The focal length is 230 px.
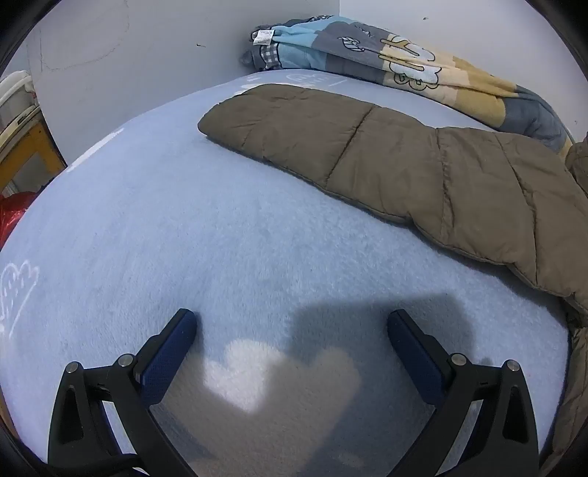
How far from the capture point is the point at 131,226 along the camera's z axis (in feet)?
0.44

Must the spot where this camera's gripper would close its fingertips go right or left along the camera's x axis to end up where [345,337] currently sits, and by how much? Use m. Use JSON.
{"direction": "right", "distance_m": 0.023}

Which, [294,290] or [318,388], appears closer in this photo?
[318,388]

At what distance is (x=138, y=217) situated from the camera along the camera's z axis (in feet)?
0.46

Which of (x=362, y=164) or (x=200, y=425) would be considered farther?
(x=362, y=164)

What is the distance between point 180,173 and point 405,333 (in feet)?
0.63

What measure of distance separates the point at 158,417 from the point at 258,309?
0.08 meters

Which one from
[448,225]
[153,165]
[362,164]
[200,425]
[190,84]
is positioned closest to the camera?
[200,425]

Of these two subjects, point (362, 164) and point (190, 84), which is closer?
point (362, 164)

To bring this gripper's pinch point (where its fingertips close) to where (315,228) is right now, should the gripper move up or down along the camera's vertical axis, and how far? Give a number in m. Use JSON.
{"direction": "up", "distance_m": 0.045}

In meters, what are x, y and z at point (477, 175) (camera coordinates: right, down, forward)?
(0.128, -0.049, 0.112)

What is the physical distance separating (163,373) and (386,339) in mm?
95

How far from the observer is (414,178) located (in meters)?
0.12

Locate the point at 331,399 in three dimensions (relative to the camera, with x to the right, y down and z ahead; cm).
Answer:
(1.6, 6.3, 7.6)

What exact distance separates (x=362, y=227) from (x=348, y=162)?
0.144ft

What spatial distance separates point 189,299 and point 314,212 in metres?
0.09

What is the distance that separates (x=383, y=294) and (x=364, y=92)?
0.35m

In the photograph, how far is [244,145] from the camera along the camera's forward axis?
165 mm

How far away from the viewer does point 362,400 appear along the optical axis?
0.244 feet

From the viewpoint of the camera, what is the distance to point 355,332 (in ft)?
0.30

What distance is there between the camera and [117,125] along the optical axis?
0.30 m

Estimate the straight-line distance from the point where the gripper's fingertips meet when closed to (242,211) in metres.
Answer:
0.07

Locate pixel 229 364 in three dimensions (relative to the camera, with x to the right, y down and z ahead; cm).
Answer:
(-2.8, 5.1, 8.6)

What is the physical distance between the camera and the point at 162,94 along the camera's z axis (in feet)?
1.11

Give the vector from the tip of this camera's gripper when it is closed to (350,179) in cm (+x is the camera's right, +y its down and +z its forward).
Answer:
(3.5, -7.5, 0.0)

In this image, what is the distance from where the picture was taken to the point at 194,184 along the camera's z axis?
0.518 ft

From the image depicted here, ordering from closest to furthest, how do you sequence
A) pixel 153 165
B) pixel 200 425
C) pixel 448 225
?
pixel 200 425
pixel 448 225
pixel 153 165
